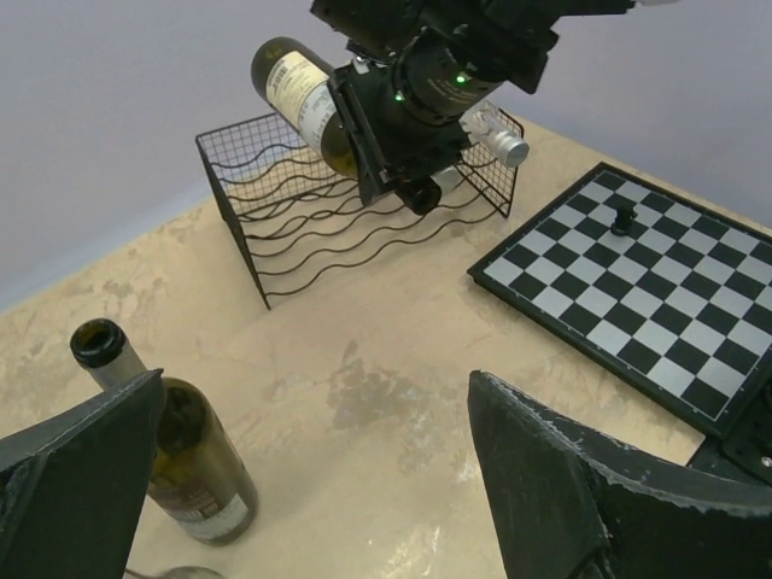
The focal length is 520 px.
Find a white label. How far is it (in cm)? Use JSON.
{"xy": [212, 527], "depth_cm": 43.4}
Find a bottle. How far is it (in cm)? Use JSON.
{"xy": [202, 489], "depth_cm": 38.4}
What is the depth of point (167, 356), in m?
0.630
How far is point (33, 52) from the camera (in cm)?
59.4
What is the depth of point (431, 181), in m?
0.417
